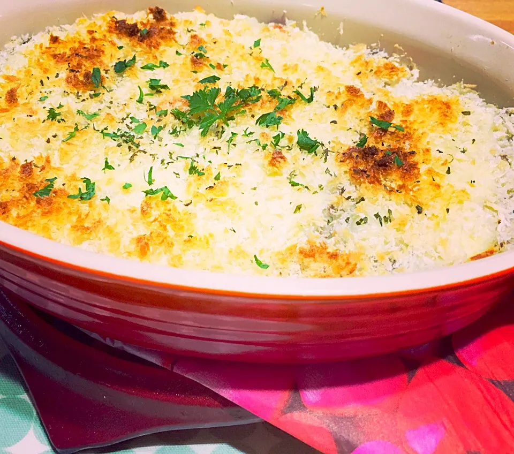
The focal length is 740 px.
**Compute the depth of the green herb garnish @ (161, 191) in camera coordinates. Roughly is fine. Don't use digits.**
three hundred fifty-five millimetres

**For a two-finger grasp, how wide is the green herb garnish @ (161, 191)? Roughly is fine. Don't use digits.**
six millimetres

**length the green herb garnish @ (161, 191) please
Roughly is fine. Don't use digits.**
sixteen millimetres

